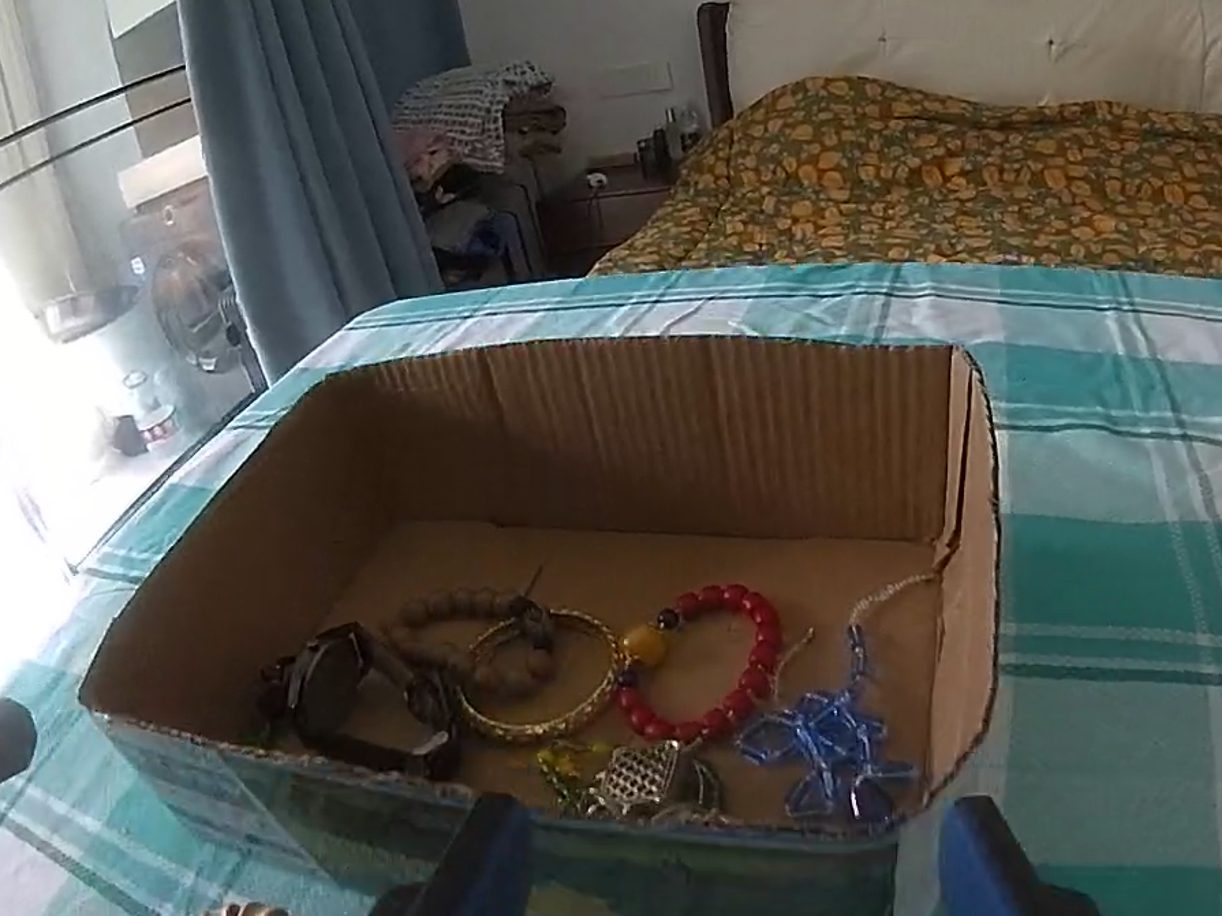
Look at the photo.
Query: How far is the jewelry at (645, 647) away from the cardboard box at (818, 474)?
Result: ~99 mm
Query: Tell me if the jewelry at (645, 647) would slide into a 29 mm opening without touching the sides. Write 1 for yes and 0 for no.
Result: 0
Query: What is the distance between the camera and the cardboard box at (818, 474)?
Result: ~333 mm
Query: I want to know how far the jewelry at (645, 647) is from the camera.
Result: ~302 mm
